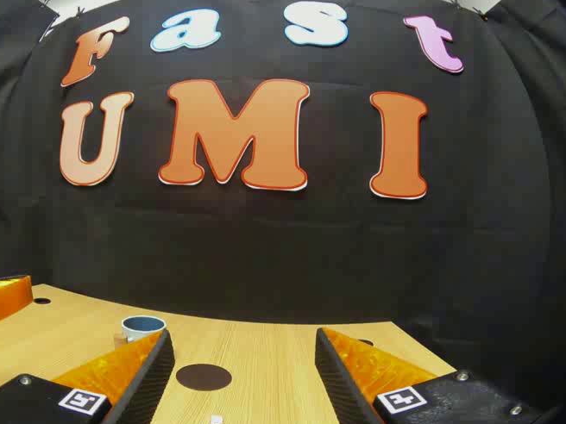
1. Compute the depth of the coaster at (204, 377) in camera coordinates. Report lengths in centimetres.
roughly 35.0 cm
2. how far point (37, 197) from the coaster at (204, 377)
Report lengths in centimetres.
roughly 78.0 cm
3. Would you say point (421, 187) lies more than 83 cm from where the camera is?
no
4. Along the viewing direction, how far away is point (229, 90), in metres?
roughly 0.587 m
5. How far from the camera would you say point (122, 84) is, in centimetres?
roughly 59.6 cm
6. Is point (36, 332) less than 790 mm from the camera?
yes
